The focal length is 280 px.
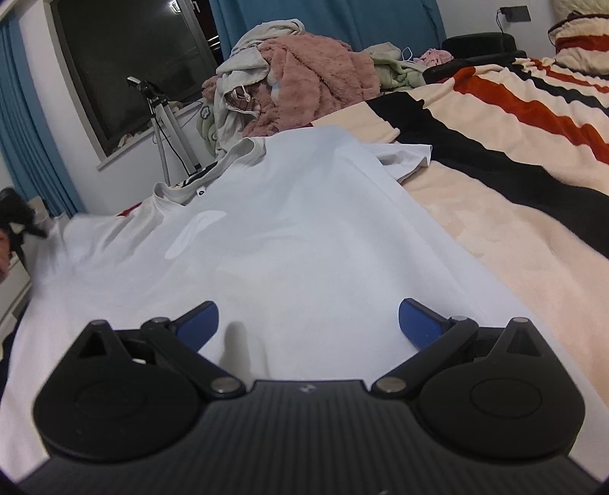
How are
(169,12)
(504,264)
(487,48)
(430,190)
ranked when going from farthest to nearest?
(169,12) > (487,48) > (430,190) > (504,264)

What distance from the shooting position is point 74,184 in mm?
1410

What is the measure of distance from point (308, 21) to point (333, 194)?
1.57 m

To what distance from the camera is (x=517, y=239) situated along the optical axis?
0.573ft

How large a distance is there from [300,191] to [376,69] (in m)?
1.07

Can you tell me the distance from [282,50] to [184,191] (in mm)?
797

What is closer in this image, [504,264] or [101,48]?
[504,264]

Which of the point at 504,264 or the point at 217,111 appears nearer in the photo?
the point at 504,264

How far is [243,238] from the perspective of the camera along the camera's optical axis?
0.921 feet

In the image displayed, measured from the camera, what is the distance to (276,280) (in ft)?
0.70

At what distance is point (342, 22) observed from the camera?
1.32m

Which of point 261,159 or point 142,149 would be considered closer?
point 261,159

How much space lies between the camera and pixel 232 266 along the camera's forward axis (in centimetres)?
25.0

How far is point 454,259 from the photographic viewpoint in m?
0.18

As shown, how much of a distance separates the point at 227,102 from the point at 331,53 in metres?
0.48

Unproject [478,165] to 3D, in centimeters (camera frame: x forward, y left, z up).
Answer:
(27.7, -19.5, 8.0)

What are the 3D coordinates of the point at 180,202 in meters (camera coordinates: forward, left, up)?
(0.475, 0.235, 0.060)

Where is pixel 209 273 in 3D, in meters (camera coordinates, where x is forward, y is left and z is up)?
(0.255, 0.094, -0.036)

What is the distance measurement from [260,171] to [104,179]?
65.84 inches

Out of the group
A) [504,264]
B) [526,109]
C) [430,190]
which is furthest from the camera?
[526,109]

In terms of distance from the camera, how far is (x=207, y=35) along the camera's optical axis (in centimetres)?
134.7

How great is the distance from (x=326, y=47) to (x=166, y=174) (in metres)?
0.99

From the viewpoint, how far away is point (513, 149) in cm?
27.3
